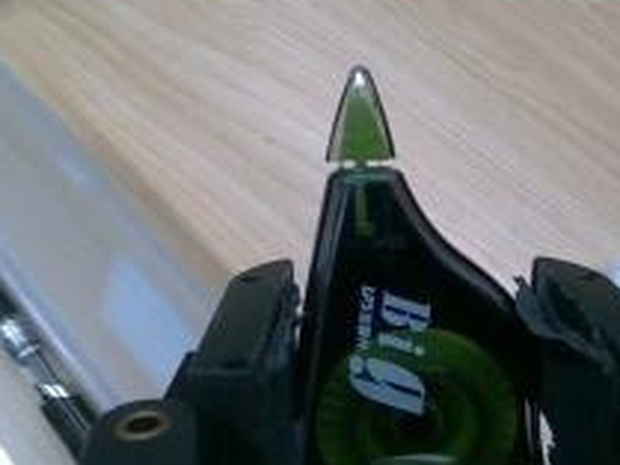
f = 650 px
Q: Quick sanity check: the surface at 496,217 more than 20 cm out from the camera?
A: Yes
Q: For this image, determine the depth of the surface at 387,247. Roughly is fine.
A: Roughly 9 cm
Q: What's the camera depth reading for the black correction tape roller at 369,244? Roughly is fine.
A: Roughly 9 cm
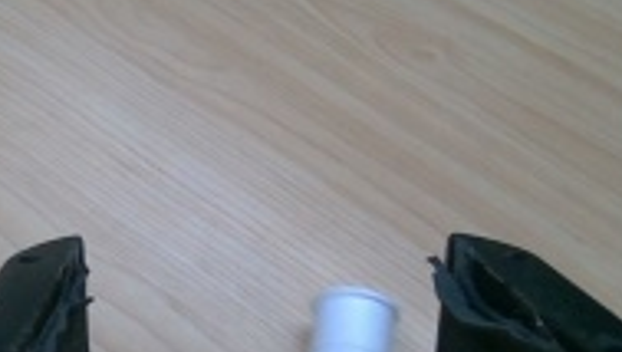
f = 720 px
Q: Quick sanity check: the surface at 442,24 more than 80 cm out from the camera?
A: No
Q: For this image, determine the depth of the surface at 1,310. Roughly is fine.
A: Roughly 8 cm
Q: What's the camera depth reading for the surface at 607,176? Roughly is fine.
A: Roughly 29 cm
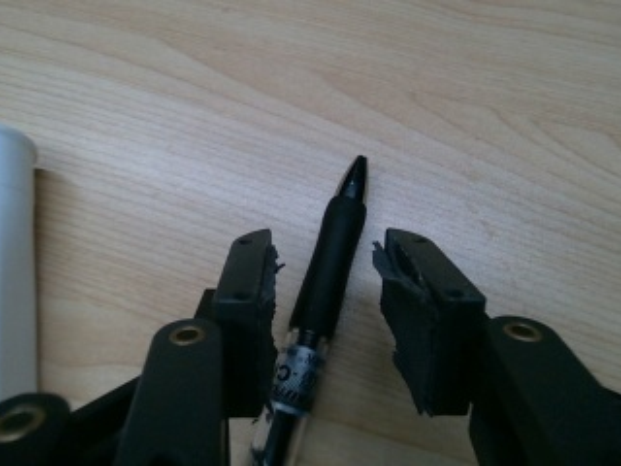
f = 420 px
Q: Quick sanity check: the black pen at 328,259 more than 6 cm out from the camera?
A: Yes
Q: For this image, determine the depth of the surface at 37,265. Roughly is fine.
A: Roughly 12 cm
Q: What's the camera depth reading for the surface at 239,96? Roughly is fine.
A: Roughly 14 cm
